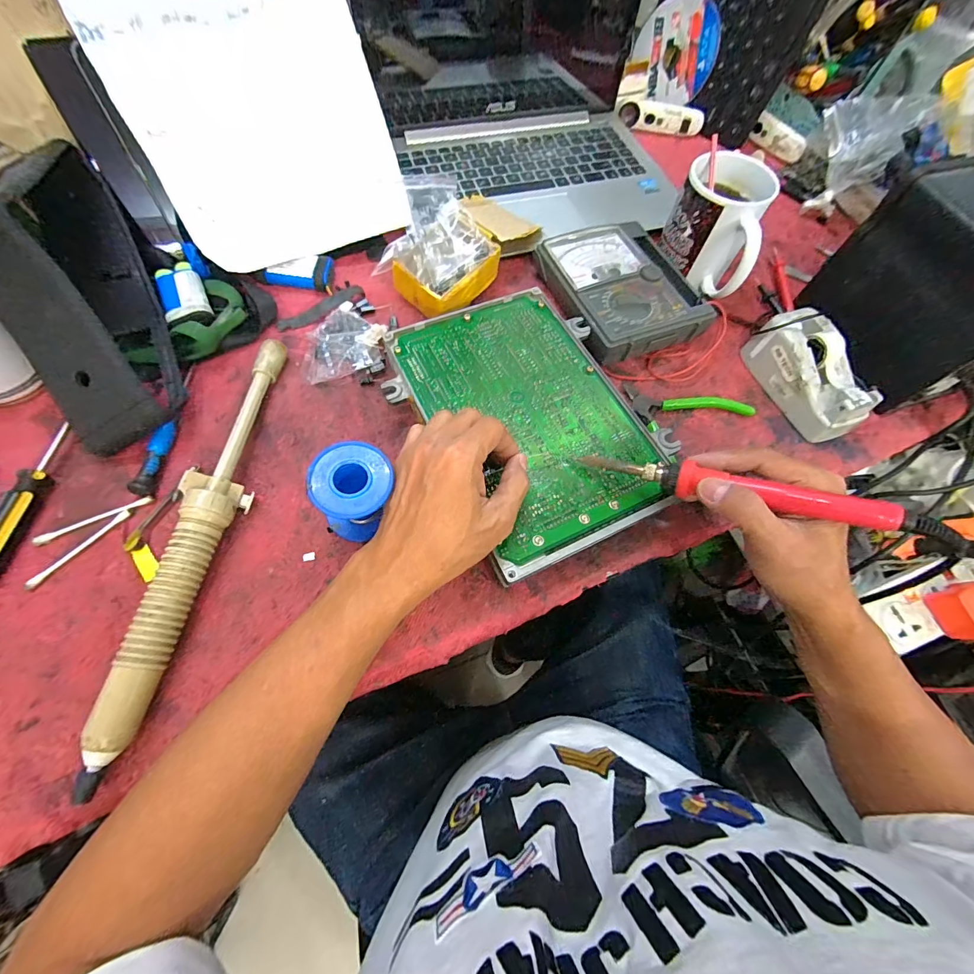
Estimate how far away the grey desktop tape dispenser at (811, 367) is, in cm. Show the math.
Edge pixels: (770, 318), (853, 430)
Real size ≈ 12.8 cm
Apparent size = √((853 - 770)² + (430 - 318)²) = 139 px
Focal length ≈ 420 px
Depth = focal length · real size / apparent size = 420 · 12.8 / 139 = 38.7 cm
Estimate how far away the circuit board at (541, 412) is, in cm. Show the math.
Edge pixels: (474, 305), (595, 544)
Real size ≈ 22.2 cm
Apparent size = √((595 - 474)² + (544 - 305)²) = 268 px
Depth = focal length · real size / apparent size = 420 · 22.2 / 268 = 34.8 cm
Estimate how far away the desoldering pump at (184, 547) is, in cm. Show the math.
Edge pixels: (288, 354), (77, 778)
Real size ≈ 33.8 cm
Apparent size = √((288 - 77)² + (778 - 354)²) = 474 px
Depth = focal length · real size / apparent size = 420 · 33.8 / 474 = 29.9 cm
